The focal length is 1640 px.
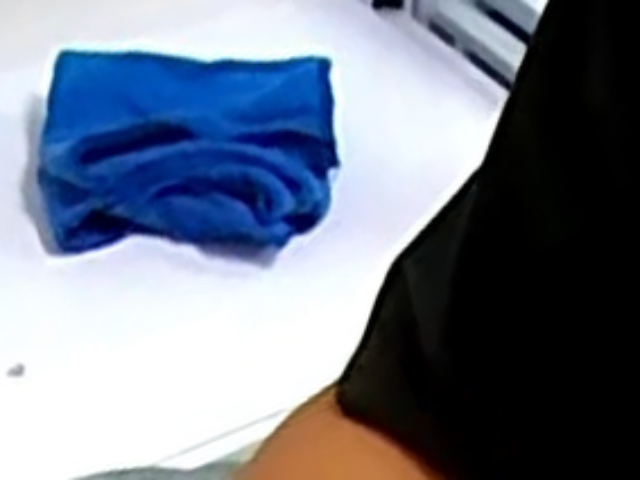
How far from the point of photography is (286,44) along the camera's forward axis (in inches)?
46.67

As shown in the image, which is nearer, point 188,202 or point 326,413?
point 326,413

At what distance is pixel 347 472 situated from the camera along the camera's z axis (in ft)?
1.240

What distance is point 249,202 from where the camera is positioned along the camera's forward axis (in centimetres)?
95.2

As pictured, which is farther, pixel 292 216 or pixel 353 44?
pixel 353 44

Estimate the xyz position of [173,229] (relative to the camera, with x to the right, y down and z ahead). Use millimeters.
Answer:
(-85, -6, 965)

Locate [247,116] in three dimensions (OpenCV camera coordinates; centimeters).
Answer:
(-4.3, -7.4, 98.5)

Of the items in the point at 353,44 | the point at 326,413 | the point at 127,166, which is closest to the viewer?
the point at 326,413

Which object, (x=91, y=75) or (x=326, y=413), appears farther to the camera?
(x=91, y=75)

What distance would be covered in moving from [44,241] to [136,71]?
0.418 ft

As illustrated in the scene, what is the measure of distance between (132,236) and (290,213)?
9.4cm

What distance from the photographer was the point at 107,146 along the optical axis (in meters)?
0.955

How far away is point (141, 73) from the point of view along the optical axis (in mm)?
1024

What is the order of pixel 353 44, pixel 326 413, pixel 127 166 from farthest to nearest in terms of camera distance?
pixel 353 44 → pixel 127 166 → pixel 326 413

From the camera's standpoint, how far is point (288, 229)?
95.5cm

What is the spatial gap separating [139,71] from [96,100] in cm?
3.4

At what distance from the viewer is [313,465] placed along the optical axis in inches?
15.03

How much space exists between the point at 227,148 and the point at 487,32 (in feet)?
1.356

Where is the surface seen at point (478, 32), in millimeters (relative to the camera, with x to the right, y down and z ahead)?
(127, -166, 1310)

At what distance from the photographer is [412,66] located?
1.218m

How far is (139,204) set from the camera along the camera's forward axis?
0.954m

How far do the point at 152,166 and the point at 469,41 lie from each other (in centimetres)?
39.0

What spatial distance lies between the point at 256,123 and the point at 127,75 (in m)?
0.098
